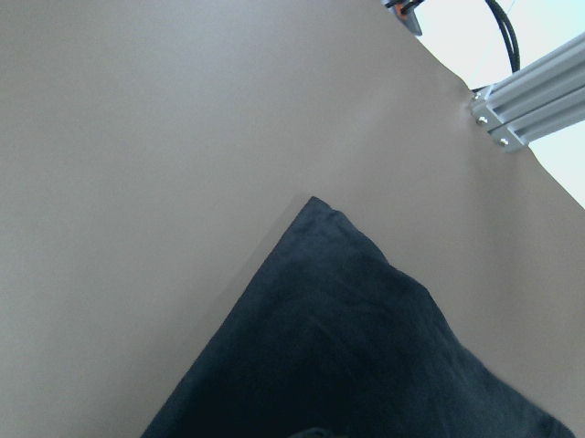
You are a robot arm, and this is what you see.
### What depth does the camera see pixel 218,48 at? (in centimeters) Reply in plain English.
The camera sees pixel 218,48 at a depth of 37.2 centimeters.

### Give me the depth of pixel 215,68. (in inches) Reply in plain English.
The camera sees pixel 215,68 at a depth of 14.5 inches.

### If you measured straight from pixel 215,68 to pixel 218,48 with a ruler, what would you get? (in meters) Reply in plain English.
Measured in 3D, the distance from pixel 215,68 to pixel 218,48 is 0.020 meters.

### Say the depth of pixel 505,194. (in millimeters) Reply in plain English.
The z-distance from the camera to pixel 505,194 is 486 millimeters.

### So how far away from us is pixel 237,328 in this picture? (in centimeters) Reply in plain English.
Along the camera's viewing axis, pixel 237,328 is 32.3 centimeters out.

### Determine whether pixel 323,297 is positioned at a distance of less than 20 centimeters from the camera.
no

